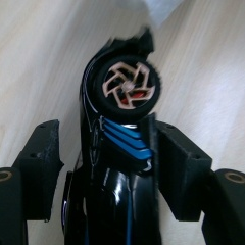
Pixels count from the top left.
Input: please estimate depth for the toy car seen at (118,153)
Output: Maybe 72 mm.
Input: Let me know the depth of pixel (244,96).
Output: That's 144 mm.
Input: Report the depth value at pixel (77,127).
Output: About 137 mm.
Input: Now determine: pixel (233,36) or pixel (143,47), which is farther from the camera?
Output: Probably pixel (233,36).
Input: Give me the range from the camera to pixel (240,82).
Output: Depth: 146 mm.
